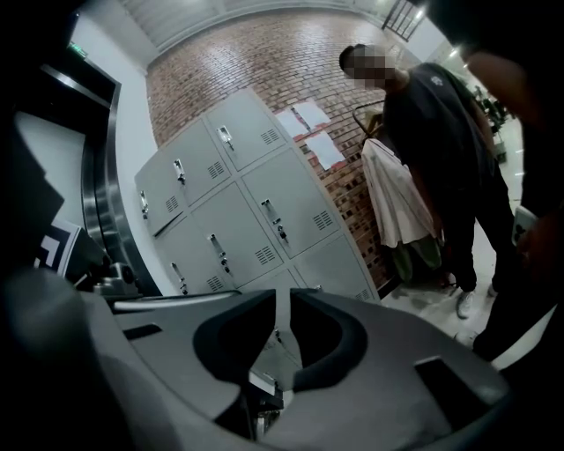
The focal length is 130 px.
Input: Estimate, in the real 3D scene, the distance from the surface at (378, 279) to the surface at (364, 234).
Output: 45.4 centimetres.
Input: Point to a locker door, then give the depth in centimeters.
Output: (165, 200), 54.3 centimetres
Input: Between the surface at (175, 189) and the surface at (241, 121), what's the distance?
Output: 46.2 centimetres.
